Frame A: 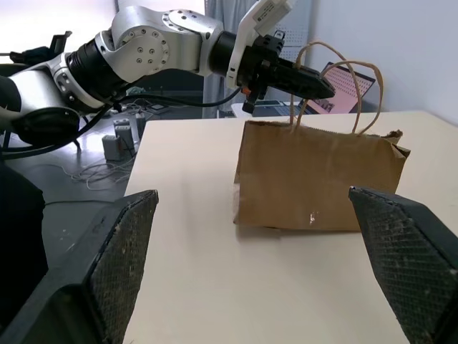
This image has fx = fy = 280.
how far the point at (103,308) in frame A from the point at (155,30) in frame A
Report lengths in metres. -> 0.276 m
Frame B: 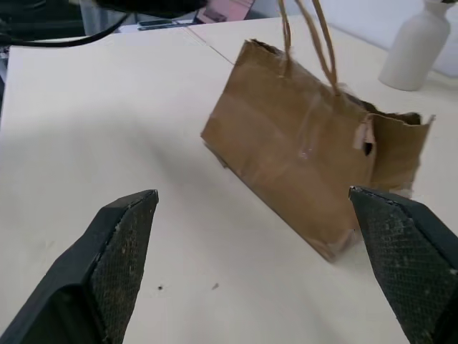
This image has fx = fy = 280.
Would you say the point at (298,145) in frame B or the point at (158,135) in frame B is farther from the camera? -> It's the point at (158,135) in frame B.
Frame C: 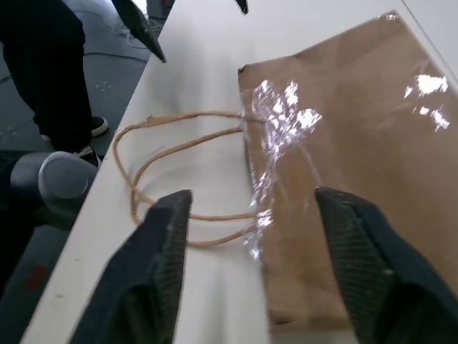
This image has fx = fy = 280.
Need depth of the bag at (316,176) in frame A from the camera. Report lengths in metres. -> 0.336 m, roughly.
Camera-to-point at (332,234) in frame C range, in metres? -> Roughly 0.086 m from the viewpoint.
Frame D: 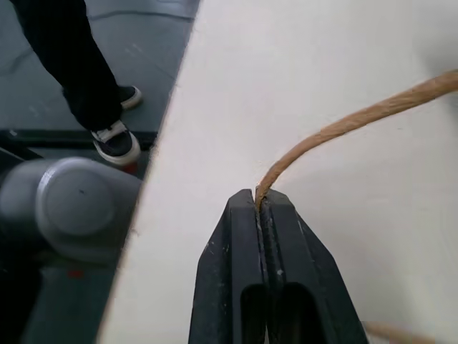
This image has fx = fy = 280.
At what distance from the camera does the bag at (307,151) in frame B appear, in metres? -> Looks like 0.240 m.
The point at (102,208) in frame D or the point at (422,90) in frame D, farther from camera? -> Looks like the point at (102,208) in frame D.
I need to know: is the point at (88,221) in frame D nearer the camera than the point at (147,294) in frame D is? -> No
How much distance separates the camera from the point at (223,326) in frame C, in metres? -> It's 0.172 m away.
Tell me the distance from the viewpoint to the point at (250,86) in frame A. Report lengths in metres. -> About 0.309 m.
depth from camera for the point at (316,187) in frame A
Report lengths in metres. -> It's about 0.339 m away.
